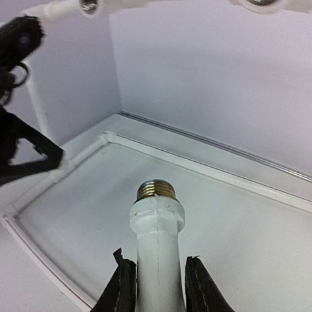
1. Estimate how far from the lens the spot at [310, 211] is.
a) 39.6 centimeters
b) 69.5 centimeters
a
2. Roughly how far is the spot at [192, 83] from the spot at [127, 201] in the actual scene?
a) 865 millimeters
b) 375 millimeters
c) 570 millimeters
b
